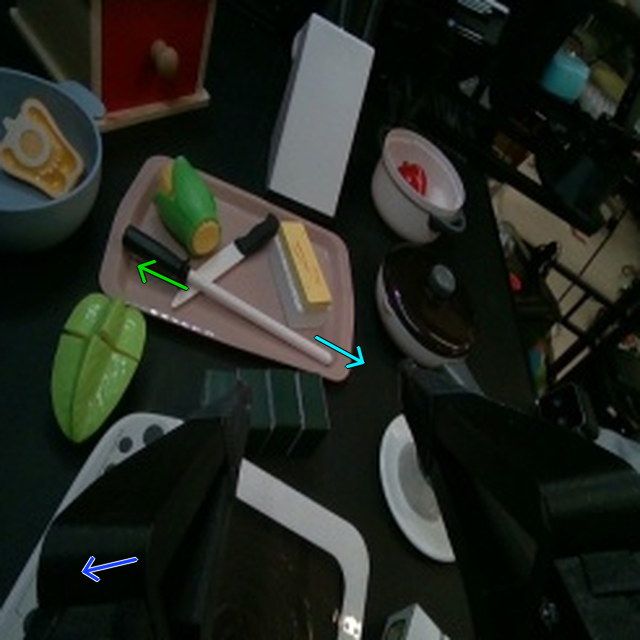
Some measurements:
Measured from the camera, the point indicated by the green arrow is 13.5 in away.
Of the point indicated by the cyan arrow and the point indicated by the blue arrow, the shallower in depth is the point indicated by the blue arrow.
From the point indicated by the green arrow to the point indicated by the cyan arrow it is 8.2 in.
